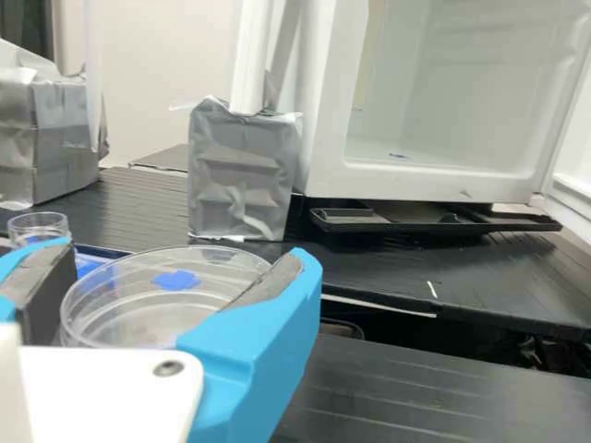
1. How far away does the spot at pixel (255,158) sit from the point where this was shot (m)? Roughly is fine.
about 0.35 m
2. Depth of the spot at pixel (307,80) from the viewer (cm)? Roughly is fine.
about 37 cm
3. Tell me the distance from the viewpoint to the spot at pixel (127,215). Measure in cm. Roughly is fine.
about 40 cm
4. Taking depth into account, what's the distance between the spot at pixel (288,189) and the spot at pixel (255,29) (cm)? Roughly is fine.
about 13 cm
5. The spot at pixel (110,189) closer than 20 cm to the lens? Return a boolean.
false
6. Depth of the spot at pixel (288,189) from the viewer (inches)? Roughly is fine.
about 14 in
